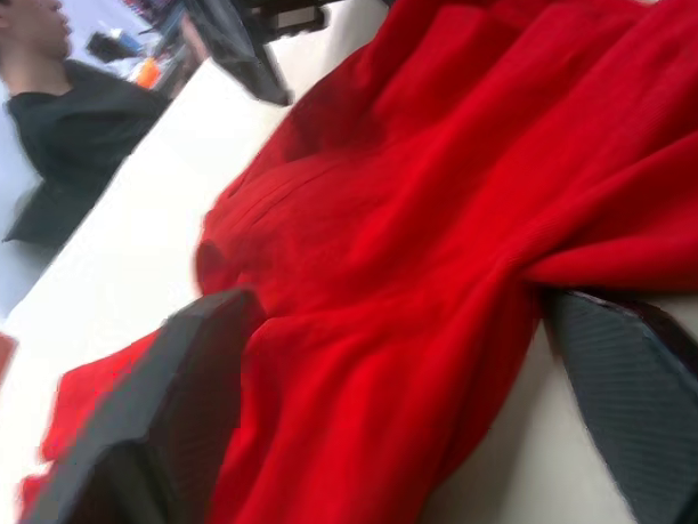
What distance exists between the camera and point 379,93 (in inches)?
6.17

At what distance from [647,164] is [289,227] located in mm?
90

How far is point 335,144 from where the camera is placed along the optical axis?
0.157 m

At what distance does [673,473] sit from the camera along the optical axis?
0.199 ft

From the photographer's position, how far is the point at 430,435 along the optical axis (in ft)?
0.259

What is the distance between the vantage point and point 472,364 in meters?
0.082

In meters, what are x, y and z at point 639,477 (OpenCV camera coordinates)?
(0.044, 0.033, 0.068)

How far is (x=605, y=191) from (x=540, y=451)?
0.049m

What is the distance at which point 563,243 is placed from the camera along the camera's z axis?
0.083 meters

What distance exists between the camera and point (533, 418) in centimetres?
8.5

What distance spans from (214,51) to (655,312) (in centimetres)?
19.6

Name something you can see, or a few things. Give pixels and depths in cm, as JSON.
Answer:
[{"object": "t-shirt", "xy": [443, 241], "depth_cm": 11.2}]

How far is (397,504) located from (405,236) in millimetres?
60

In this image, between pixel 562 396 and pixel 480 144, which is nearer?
pixel 562 396

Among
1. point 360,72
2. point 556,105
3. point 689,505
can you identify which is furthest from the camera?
point 360,72

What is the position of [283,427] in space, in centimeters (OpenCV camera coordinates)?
(-1.4, 3.6, 9.8)

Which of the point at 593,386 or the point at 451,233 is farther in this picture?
the point at 451,233

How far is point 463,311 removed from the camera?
84 millimetres
